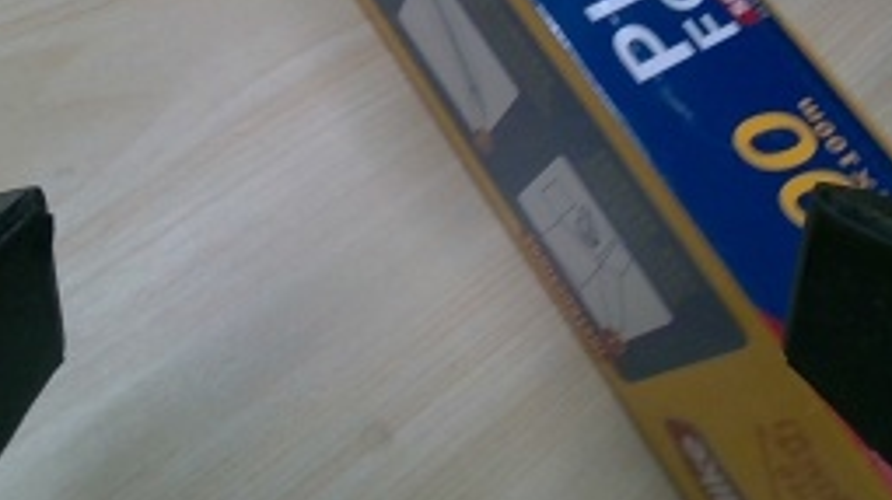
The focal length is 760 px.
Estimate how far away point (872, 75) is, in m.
0.23
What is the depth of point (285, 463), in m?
0.15
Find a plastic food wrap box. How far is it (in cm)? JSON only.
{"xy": [648, 120], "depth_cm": 13.2}
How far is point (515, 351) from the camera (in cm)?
16.5
